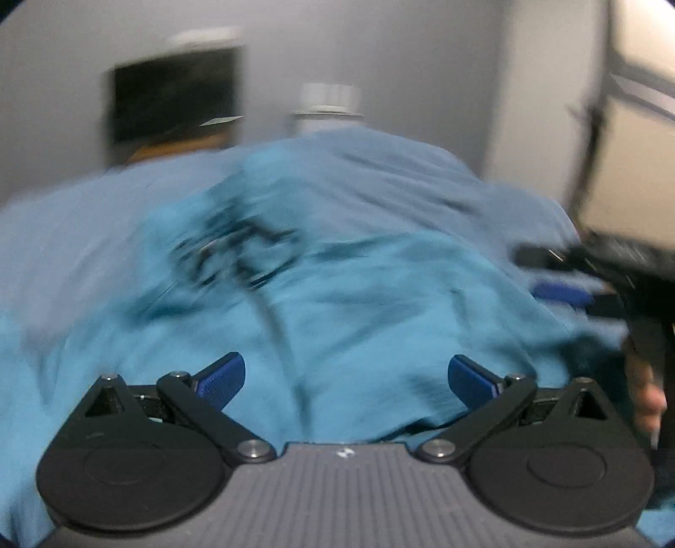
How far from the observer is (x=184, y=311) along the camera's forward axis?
0.378 meters

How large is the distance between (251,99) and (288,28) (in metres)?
0.547

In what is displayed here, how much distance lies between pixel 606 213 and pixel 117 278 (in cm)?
194.4

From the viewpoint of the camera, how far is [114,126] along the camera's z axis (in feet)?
4.161

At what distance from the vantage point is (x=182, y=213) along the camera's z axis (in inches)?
19.10

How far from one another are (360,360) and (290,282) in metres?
0.162

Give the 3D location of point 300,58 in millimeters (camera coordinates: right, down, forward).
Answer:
(-307, -1449, 1636)

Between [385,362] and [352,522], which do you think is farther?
[385,362]

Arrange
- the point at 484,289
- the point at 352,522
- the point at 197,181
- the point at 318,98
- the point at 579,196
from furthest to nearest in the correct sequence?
the point at 318,98, the point at 579,196, the point at 197,181, the point at 484,289, the point at 352,522

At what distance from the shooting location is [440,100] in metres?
2.187

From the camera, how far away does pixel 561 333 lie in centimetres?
32.3

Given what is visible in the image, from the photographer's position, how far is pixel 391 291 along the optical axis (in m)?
0.458

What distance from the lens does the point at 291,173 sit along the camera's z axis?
1.784ft

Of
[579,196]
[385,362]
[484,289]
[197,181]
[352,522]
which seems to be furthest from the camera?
[579,196]

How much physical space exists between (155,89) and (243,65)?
0.573m

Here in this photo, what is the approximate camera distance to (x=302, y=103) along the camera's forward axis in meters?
1.836

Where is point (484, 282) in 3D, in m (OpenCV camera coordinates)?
(0.208, 0.000, 0.443)

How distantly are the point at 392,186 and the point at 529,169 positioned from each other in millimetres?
2228

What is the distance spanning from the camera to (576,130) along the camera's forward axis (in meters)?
1.668

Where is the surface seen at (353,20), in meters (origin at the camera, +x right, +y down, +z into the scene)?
(0.040, -1.777, 1.575)

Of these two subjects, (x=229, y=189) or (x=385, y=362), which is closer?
(x=385, y=362)

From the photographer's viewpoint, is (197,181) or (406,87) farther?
(406,87)

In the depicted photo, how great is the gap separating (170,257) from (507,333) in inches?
19.80
